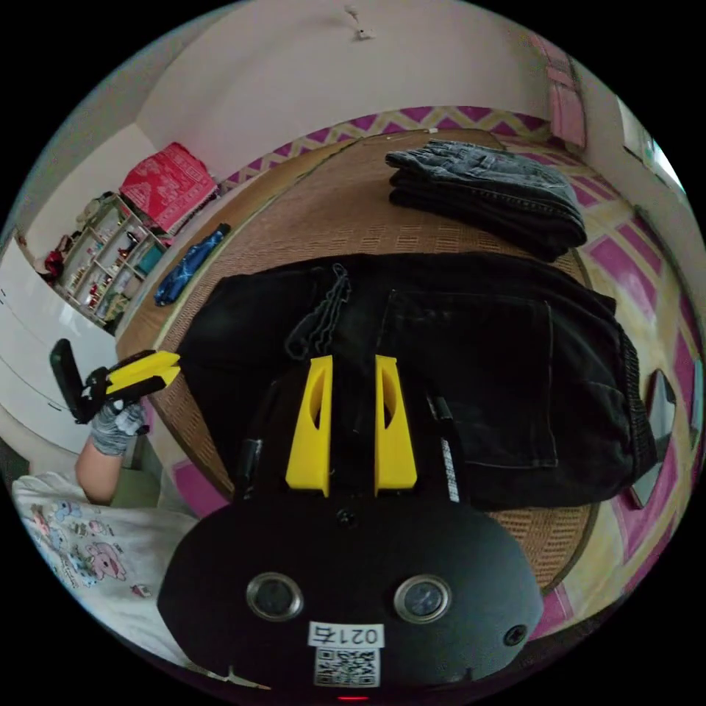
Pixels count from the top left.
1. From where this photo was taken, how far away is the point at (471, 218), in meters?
I'd estimate 0.300 m.
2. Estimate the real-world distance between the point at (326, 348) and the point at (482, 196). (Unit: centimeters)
It's about 37.4 cm.
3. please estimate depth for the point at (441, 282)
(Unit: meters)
The point at (441, 282) sits about 0.262 m away.
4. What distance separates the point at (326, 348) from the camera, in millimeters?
Maybe 266 mm.
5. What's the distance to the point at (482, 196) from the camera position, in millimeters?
Looks like 252 mm.
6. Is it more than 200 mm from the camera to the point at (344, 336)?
Yep
